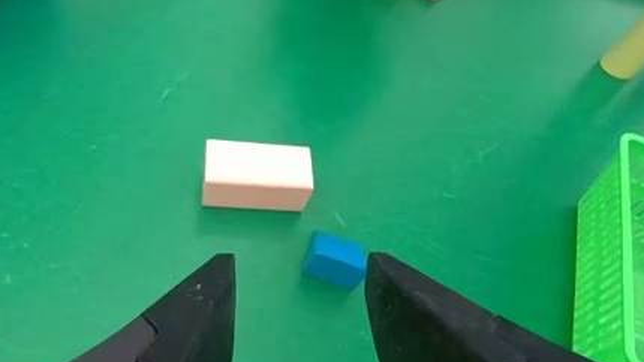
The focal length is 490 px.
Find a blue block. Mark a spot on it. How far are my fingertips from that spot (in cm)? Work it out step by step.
Where the fingertips would meet: pixel (300, 284), depth ≈ 11.0 cm
Blue block: pixel (336, 261), depth ≈ 25.4 cm
Ahead = object depth - fingertip depth = 25.4 - 11.0 = 14.4 cm
Right of the fingertips ≈ 3.2 cm
Down from the fingertips ≈ 1.3 cm
Straight-line distance = sqrt(ahead^2 + right^2 + down^2) = sqrt(14.4^2 + 3.2^2 + 1.3^2) = 14.8 cm
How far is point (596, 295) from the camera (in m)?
0.261
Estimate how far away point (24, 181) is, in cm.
27.3
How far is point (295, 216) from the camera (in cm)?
29.0
